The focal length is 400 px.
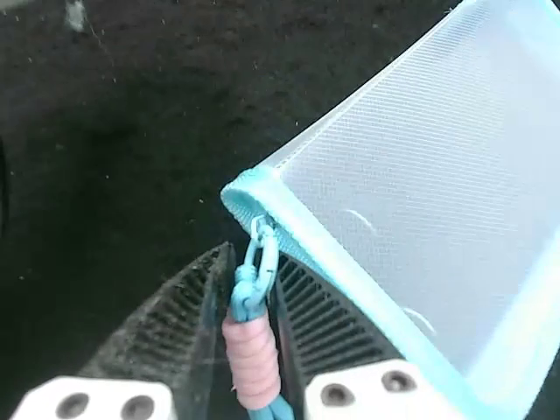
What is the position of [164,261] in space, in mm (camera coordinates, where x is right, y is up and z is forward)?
(-48, -24, 172)

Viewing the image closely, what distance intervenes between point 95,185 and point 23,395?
8.7cm

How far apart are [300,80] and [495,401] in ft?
0.596

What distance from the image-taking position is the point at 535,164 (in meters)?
0.226

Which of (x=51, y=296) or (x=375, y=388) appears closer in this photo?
(x=375, y=388)

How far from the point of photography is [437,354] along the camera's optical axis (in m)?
0.167

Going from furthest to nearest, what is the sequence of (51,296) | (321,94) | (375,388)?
1. (321,94)
2. (51,296)
3. (375,388)

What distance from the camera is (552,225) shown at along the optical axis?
0.216m

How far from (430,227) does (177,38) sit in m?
0.163

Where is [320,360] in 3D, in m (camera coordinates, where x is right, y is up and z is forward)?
(0.010, -0.033, 0.084)

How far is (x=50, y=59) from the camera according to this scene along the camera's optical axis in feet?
0.630

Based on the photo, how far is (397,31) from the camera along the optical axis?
23.9cm

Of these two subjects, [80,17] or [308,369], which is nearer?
[308,369]

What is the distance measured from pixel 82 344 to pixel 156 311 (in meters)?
0.086

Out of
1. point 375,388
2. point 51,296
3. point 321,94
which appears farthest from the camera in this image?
point 321,94

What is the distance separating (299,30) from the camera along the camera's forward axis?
0.227 metres

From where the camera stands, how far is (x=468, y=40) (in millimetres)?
245

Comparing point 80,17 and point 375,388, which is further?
point 80,17

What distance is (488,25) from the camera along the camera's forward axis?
0.828 ft

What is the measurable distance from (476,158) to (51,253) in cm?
21.5

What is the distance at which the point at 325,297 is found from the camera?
102 millimetres

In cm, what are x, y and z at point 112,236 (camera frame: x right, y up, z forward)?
(-7.0, -1.3, 17.1)

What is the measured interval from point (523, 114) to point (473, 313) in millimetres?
127
